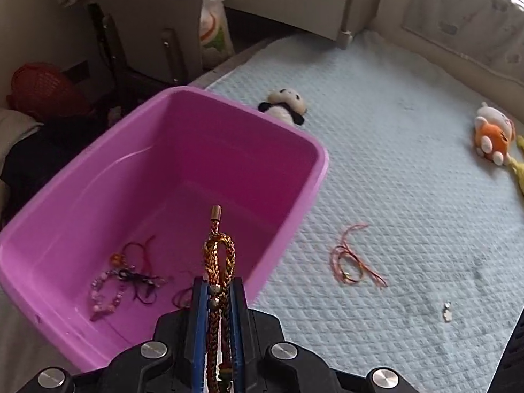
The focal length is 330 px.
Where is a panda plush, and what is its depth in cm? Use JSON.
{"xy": [284, 106], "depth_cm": 66.5}
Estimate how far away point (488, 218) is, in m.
0.550
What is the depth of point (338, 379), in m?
0.073
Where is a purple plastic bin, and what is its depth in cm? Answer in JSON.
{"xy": [189, 152], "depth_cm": 52.8}
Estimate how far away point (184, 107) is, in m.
0.465
